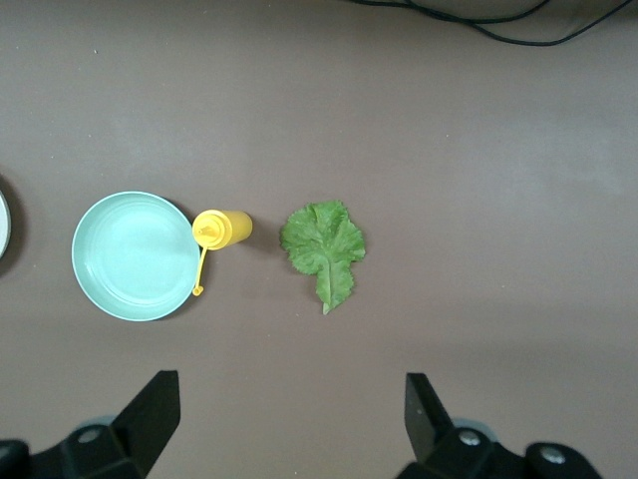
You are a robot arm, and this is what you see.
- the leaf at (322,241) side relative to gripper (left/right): right
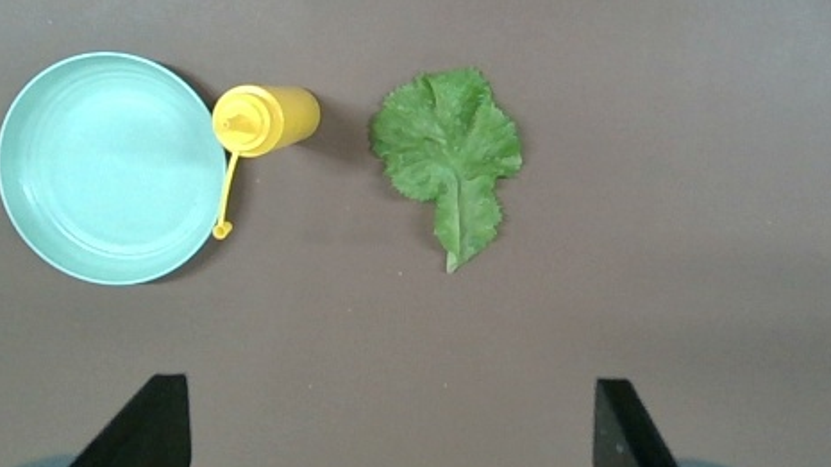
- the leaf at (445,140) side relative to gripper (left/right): right
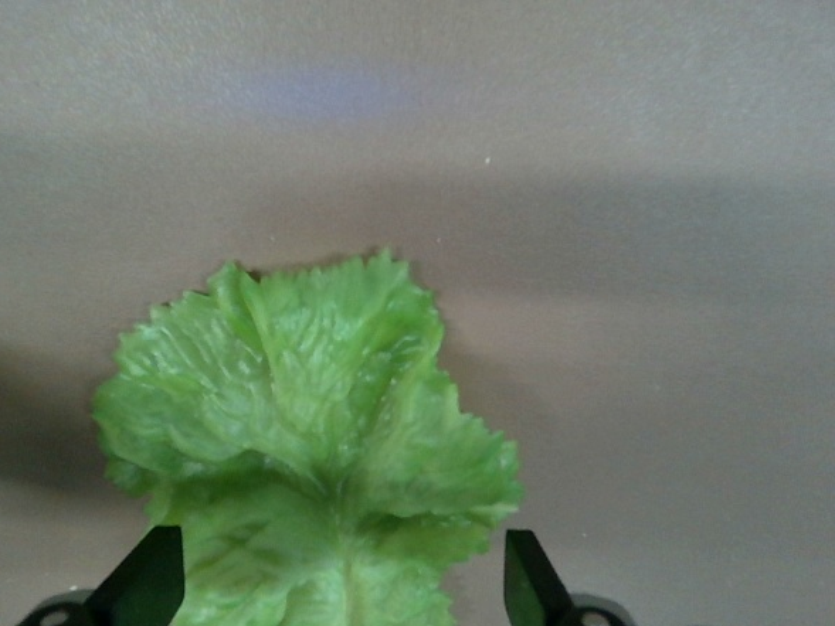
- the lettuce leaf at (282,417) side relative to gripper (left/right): left
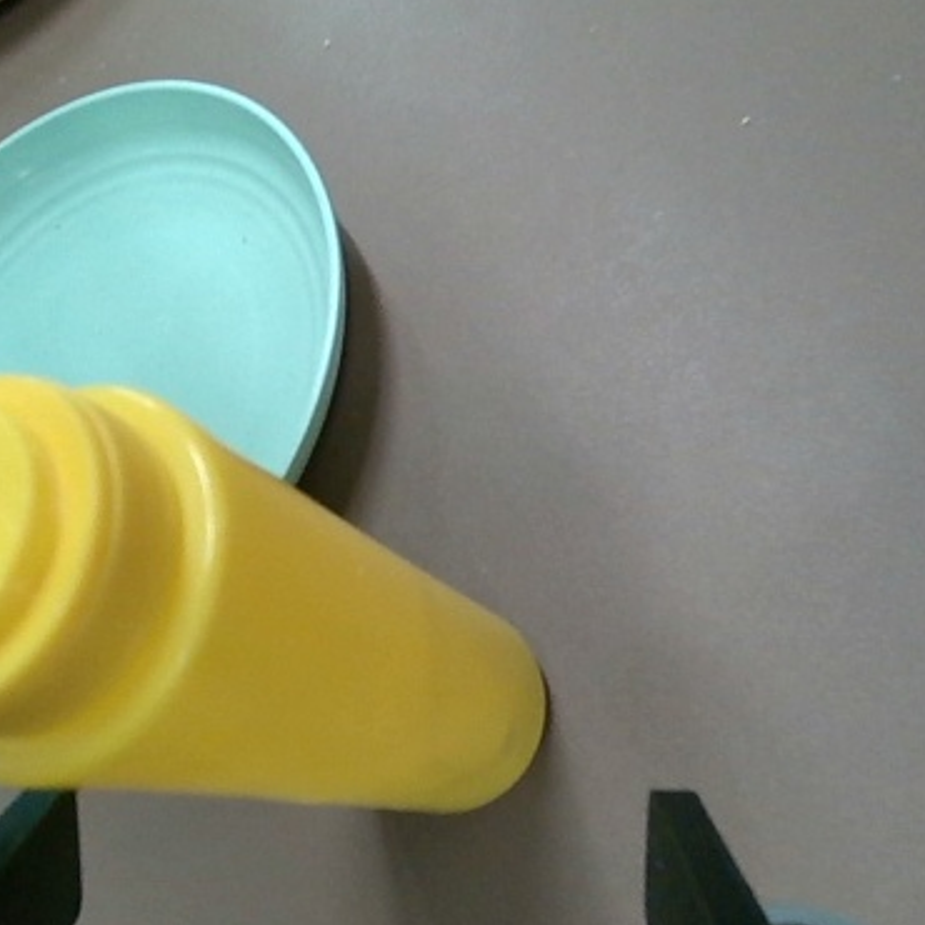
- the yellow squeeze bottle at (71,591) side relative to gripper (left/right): left
